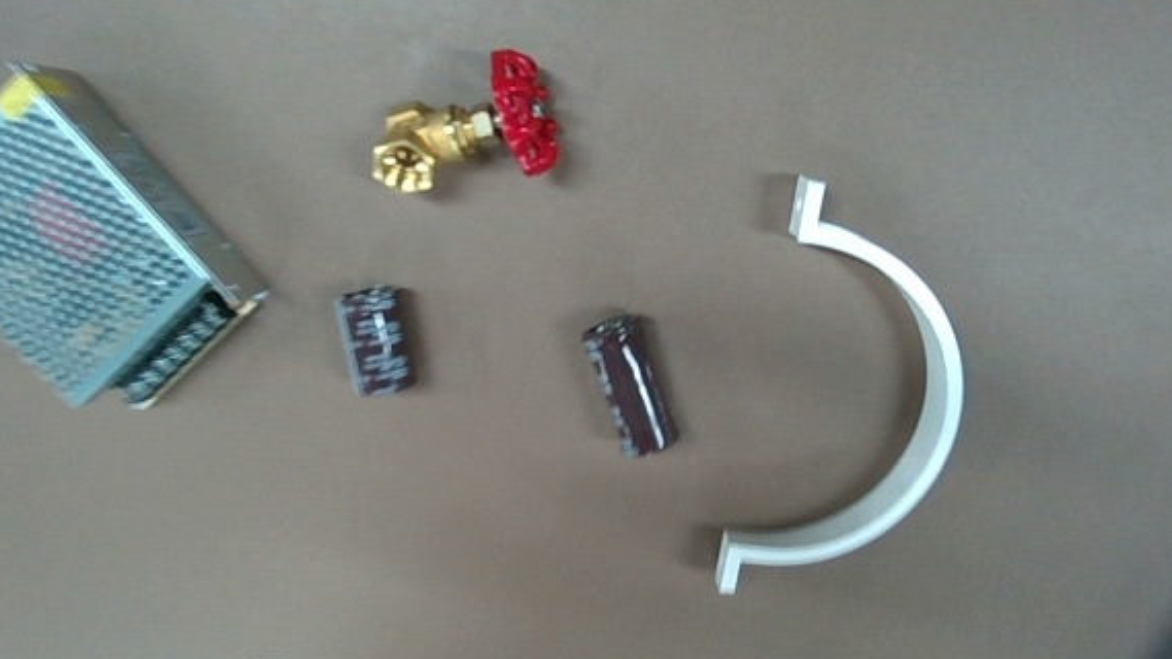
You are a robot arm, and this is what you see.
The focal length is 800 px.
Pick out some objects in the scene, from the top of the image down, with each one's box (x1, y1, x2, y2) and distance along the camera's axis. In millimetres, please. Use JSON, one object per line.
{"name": "brass valve", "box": [373, 103, 501, 194], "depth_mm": 330}
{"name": "white curved handle", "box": [717, 177, 964, 595], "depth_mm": 380}
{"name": "black cylindrical capacitor", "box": [336, 284, 416, 395], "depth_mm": 363}
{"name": "black cylindrical capacitor", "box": [583, 315, 678, 457], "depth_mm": 362}

